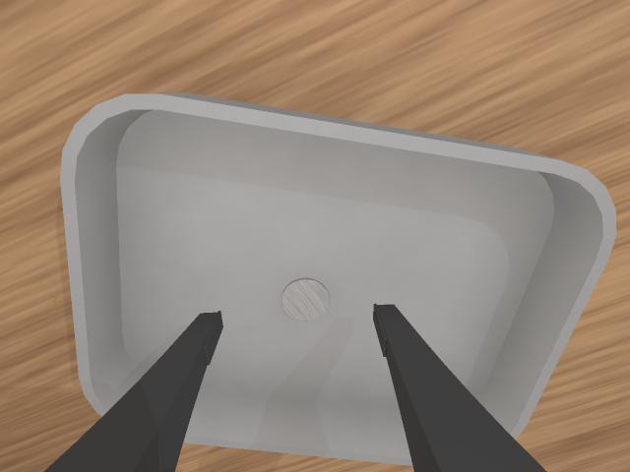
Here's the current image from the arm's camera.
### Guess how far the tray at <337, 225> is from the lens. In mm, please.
The camera is 170 mm from the tray at <337, 225>.

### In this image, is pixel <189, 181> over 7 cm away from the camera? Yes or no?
Yes

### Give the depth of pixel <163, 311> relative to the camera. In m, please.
Looks like 0.186 m.

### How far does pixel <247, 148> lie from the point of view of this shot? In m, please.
Estimated at 0.157 m.

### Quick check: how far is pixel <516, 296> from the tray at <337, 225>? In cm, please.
Around 9.9 cm.

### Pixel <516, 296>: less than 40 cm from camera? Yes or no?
Yes

